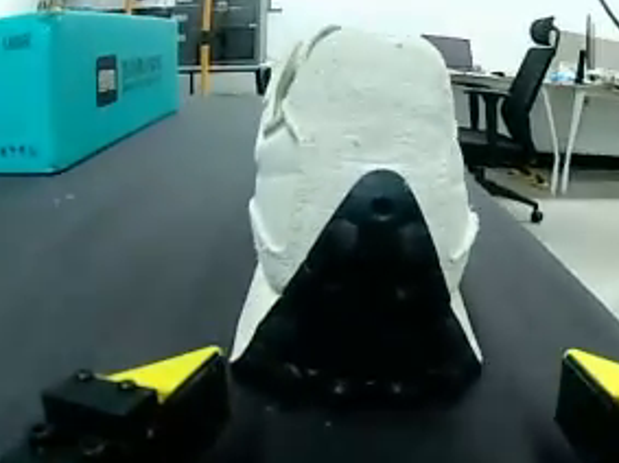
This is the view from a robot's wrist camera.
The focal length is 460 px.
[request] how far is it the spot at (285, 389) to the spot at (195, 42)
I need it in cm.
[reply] About 291.7cm
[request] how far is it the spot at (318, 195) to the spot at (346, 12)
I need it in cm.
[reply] About 314.0cm
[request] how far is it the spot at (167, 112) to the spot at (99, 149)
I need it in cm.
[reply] About 23.9cm
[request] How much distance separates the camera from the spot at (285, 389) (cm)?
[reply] About 15.7cm
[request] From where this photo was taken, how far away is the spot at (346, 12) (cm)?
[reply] About 289.4cm
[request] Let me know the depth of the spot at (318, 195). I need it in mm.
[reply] About 136mm
